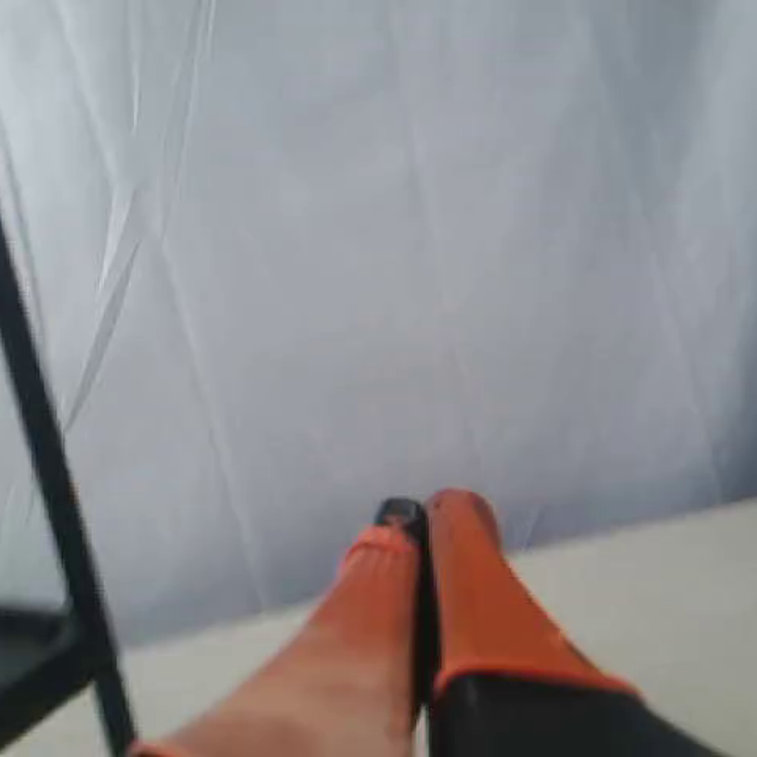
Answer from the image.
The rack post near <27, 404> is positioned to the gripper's left.
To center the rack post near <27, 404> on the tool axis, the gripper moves 16.5 centimeters to the left and 6.4 centimeters down.
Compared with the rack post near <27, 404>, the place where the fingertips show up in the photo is lower.
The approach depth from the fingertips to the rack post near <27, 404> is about 19.7 centimeters.
